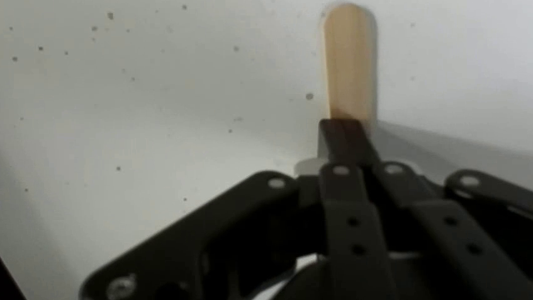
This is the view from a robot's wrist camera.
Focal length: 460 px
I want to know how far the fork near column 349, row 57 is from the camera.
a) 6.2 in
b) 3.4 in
a)
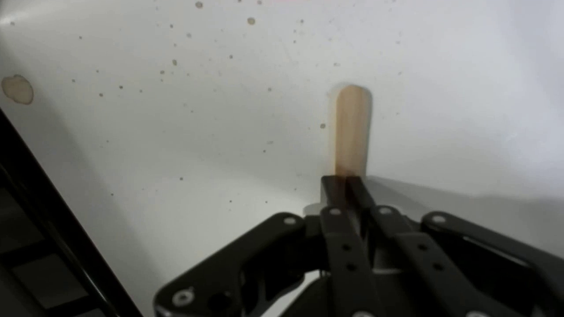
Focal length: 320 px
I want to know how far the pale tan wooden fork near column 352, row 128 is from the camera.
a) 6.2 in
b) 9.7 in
a)
